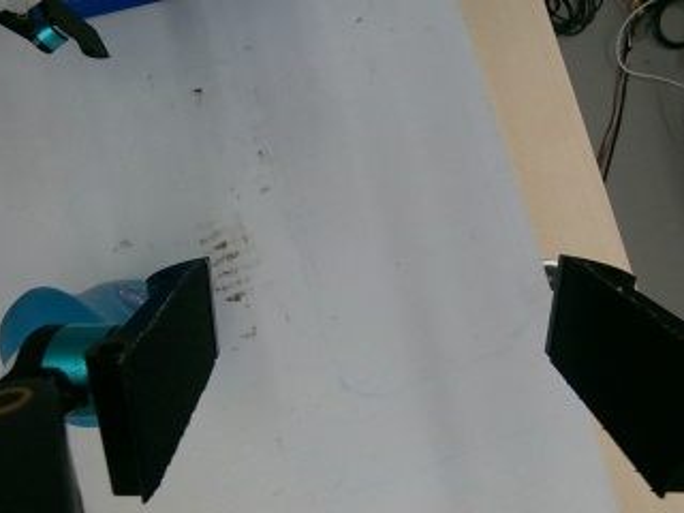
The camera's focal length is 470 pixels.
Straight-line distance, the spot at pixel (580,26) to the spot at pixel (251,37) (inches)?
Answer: 42.8 inches
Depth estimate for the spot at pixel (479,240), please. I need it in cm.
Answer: 41.4 centimetres
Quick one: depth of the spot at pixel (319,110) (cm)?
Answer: 40.8 centimetres
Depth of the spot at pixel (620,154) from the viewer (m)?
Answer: 1.161 metres
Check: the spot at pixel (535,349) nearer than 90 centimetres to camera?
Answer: yes
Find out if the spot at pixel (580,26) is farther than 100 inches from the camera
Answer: no
